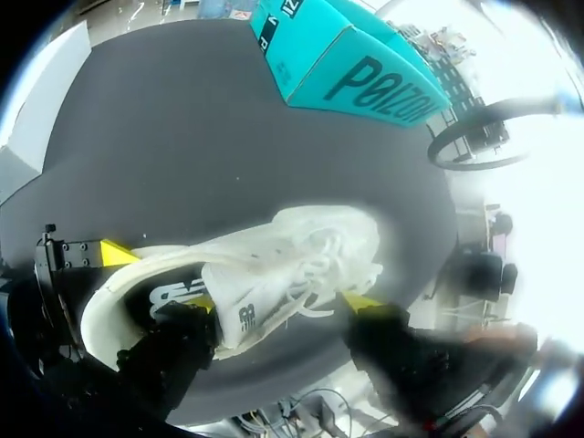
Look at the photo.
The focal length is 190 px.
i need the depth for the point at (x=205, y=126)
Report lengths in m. 0.196 metres
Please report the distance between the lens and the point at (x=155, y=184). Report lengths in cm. 16.7 centimetres
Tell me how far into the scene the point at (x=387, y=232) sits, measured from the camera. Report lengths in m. 0.297 metres
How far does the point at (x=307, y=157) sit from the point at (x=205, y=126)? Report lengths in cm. 13.8 centimetres
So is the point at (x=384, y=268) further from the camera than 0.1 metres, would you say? yes
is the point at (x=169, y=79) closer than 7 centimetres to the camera no
